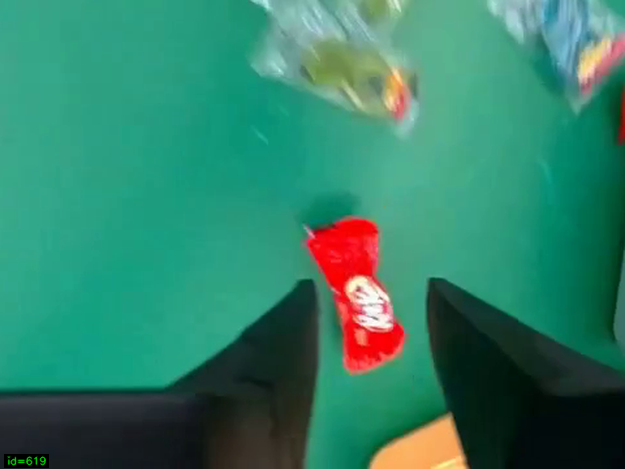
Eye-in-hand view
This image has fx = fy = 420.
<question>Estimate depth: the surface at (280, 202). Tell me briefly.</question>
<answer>Estimated at 20.1 centimeters.</answer>
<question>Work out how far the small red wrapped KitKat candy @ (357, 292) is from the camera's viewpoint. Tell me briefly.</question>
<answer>Its depth is about 18.4 centimeters.</answer>
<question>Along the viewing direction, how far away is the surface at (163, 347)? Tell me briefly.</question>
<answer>Its depth is about 22.1 centimeters.</answer>
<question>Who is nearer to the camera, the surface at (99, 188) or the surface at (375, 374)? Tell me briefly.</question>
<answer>The nearer one is the surface at (99, 188).</answer>
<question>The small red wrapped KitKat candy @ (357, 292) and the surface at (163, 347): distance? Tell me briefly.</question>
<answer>10.9 centimeters</answer>
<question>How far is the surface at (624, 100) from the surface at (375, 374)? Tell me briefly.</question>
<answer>Roughly 18.5 centimeters.</answer>
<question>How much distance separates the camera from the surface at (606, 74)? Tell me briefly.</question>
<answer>About 19.2 centimeters.</answer>
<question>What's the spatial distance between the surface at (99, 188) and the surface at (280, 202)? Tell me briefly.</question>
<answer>Roughly 8.2 centimeters.</answer>
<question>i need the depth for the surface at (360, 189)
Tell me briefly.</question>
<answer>Looks like 20.2 centimeters.</answer>
